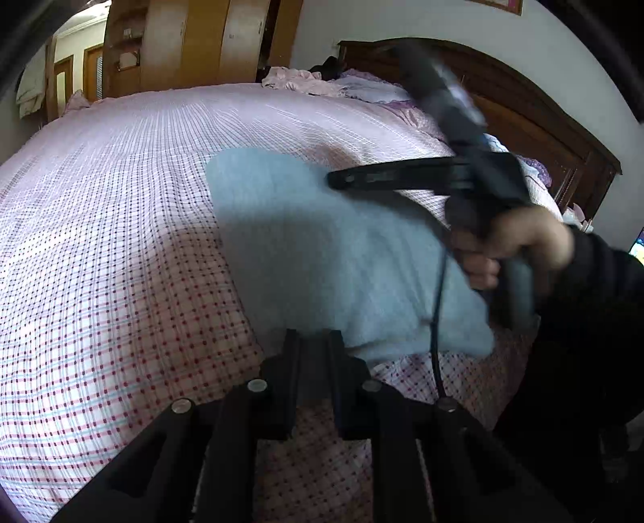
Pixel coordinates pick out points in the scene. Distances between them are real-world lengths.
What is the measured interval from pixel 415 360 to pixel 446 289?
5.4 centimetres

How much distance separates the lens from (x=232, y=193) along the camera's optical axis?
17.8cm

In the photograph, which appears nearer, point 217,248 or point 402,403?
point 402,403

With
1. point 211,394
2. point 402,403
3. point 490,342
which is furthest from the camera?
point 490,342

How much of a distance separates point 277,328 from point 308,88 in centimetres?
132.2

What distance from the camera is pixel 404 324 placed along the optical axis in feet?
0.47

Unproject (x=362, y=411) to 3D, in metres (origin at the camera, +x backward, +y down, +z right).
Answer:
(-0.073, 0.045, 0.016)

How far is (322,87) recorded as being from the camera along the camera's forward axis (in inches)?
40.89

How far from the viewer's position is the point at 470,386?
13.0cm

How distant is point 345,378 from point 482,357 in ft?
0.41

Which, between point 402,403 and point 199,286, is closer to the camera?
point 402,403

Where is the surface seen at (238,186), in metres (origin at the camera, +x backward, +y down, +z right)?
(-0.181, -0.070, -0.060)

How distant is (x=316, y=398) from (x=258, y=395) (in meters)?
0.05

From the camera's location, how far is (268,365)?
95mm

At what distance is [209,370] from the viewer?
11.2 cm

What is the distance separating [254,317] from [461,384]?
139 mm

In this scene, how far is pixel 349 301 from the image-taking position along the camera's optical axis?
0.469ft

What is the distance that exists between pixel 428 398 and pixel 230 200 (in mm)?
189

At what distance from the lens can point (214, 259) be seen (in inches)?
5.95

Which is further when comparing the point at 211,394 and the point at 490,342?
the point at 490,342

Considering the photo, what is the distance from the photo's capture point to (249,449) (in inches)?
2.03

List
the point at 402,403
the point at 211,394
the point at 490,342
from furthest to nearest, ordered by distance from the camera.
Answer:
the point at 490,342 > the point at 211,394 > the point at 402,403

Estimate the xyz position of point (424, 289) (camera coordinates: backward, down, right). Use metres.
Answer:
(-0.153, 0.009, 0.073)
